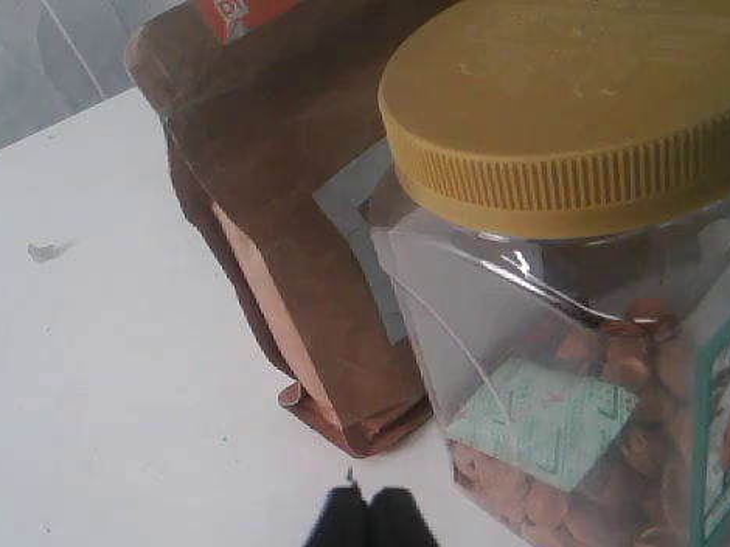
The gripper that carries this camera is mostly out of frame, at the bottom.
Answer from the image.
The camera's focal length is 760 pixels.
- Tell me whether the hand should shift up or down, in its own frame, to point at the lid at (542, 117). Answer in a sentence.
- For pointing at the lid at (542, 117), the required vertical shift in the end effector's frame is up.
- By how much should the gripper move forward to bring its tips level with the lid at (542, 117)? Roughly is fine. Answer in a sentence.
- Projected onto the approach axis, the distance from the fingertips to the lid at (542, 117) comes to 5 centimeters.
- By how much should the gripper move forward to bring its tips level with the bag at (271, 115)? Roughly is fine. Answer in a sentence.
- Projected onto the approach axis, the distance from the fingertips to the bag at (271, 115) comes to 14 centimeters.
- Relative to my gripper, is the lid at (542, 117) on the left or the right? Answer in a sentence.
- To grasp the lid at (542, 117), the jaws have to slide right.
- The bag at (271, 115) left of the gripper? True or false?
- true
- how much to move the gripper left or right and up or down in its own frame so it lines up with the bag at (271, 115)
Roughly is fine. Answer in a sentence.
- The in-plane displacement from the gripper axis to the bag at (271, 115) amounts to 3 centimeters left and 5 centimeters up.
